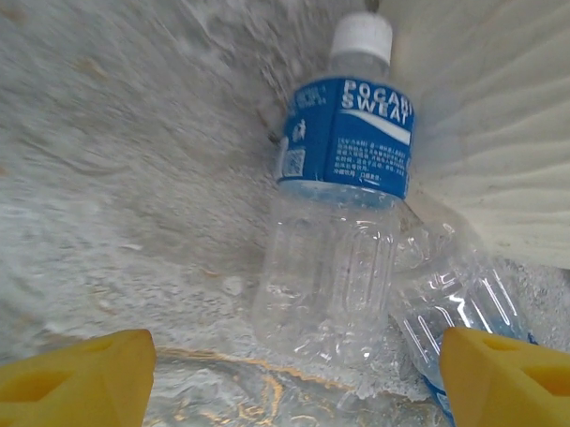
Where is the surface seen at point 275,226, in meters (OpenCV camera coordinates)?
(-0.005, 0.007, 0.202)

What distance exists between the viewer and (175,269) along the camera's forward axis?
184 mm

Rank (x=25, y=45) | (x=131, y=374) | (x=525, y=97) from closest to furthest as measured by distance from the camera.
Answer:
(x=131, y=374)
(x=525, y=97)
(x=25, y=45)

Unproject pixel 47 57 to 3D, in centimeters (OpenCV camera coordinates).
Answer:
(-11.0, -7.2, 16.9)

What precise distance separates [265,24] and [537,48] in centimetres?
13.8

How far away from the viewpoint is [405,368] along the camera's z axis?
228mm

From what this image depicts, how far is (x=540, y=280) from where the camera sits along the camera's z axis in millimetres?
270

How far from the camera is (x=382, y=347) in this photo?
0.738 feet

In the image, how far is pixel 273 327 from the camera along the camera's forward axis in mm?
198

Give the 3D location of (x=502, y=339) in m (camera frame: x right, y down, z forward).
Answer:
(0.049, 0.028, 0.081)

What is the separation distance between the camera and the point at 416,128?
0.185 metres

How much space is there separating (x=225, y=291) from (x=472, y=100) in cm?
14.5

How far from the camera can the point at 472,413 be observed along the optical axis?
0.078 m

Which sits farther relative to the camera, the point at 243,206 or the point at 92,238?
the point at 243,206

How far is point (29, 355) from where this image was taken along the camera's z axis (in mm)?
162

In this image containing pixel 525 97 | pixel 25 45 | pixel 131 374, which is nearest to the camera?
pixel 131 374

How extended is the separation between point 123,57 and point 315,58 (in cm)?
10.4

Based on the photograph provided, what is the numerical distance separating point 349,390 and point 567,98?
179 millimetres

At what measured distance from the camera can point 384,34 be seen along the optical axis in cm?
17.9

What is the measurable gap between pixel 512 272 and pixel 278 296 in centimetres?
17.8

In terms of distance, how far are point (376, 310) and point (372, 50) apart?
12.1cm

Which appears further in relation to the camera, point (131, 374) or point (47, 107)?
point (47, 107)

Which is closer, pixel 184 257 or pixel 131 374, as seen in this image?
pixel 131 374
